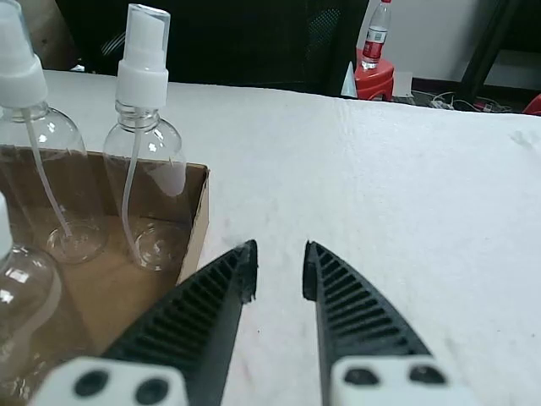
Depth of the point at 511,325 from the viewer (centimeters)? Maybe 30.1 centimeters.
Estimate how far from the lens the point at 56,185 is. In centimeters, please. Its depth is about 25.2 centimeters.
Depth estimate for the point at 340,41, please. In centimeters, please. Somewhere near 64.2 centimeters.
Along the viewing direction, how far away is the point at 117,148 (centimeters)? 23.2 centimeters, roughly.
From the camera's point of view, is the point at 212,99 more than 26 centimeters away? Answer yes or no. Yes
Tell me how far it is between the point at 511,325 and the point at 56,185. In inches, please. Roughly 13.8 inches in a straight line.
